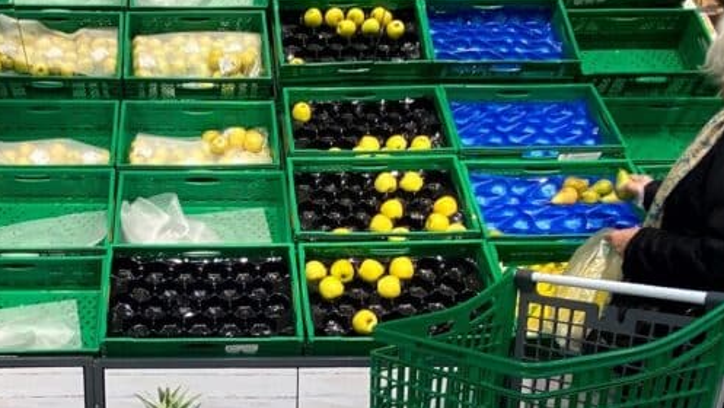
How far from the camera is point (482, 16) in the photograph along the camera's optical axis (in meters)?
4.29

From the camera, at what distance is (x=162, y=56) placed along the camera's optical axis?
3.90m

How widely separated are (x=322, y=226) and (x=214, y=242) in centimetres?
41

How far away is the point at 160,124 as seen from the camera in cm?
378

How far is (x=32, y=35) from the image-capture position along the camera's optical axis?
384 centimetres

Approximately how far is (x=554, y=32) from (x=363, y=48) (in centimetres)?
90

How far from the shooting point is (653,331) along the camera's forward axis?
224cm

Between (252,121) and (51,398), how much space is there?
1599mm

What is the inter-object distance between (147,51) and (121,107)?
398mm

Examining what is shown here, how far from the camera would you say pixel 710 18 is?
446 centimetres

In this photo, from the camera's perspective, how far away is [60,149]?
354 centimetres

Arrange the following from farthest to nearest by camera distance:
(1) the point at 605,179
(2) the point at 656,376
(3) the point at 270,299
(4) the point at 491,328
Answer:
(1) the point at 605,179 → (3) the point at 270,299 → (4) the point at 491,328 → (2) the point at 656,376

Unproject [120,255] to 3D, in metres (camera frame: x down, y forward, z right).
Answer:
(0.19, 3.06, -0.88)

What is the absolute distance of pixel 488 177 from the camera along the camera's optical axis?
3.65m

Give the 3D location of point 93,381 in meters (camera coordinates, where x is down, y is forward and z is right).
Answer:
(0.58, 2.72, -0.88)

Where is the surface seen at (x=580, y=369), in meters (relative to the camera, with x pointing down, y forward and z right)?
(0.35, 1.88, 0.44)

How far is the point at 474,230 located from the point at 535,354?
983mm

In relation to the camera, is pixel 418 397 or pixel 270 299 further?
pixel 270 299

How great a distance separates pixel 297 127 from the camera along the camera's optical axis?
12.1 feet

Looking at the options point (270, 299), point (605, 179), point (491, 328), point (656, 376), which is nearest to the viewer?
point (656, 376)

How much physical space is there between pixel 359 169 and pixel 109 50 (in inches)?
50.6

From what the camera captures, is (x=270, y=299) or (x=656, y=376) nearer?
(x=656, y=376)

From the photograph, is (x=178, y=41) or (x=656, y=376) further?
(x=178, y=41)
